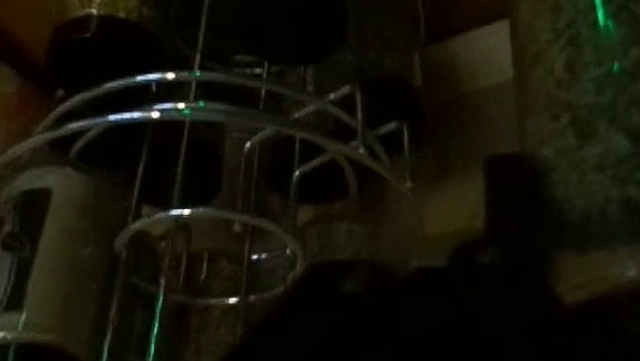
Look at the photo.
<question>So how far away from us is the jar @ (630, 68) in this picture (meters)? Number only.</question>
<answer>0.150</answer>
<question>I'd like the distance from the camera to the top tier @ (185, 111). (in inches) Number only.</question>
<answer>13.3</answer>
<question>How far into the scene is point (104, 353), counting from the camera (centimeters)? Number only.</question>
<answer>34.1</answer>
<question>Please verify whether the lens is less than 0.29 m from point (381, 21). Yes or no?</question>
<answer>no</answer>
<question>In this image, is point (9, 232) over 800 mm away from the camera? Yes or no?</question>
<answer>no</answer>
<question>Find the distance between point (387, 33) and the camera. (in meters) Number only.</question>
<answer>0.410</answer>
